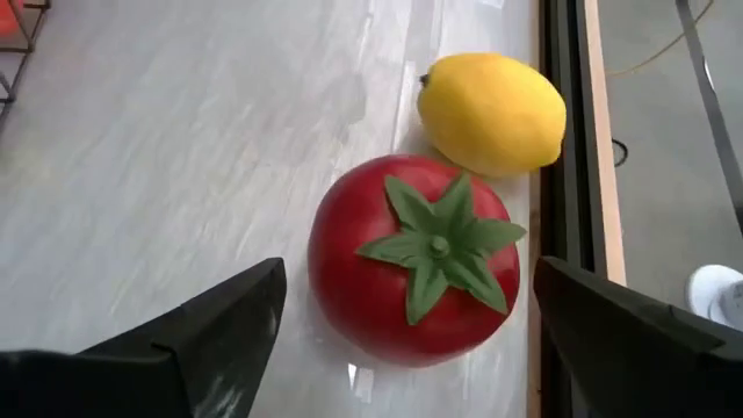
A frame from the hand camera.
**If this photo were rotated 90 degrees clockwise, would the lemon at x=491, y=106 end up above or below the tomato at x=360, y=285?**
Below.

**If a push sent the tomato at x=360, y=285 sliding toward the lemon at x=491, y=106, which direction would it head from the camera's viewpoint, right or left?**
Right.

